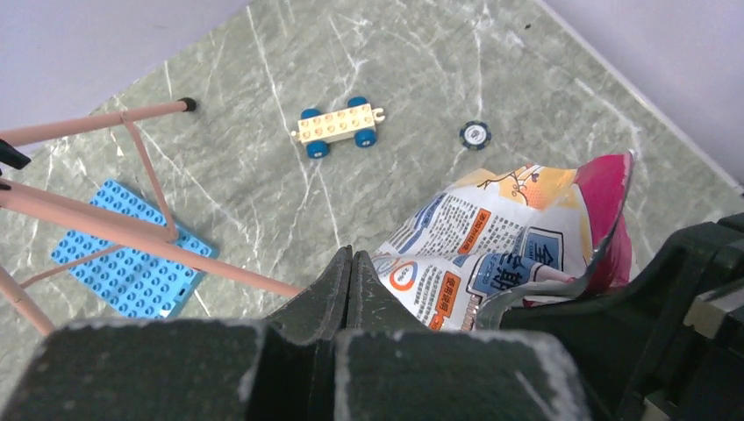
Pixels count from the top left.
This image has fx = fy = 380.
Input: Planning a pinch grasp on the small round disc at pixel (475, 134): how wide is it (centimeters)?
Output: 3.9
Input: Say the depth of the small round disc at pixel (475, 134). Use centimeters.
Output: 48.3
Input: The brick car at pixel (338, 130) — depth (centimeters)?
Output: 47.8
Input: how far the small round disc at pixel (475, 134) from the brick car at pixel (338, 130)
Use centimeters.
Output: 17.4
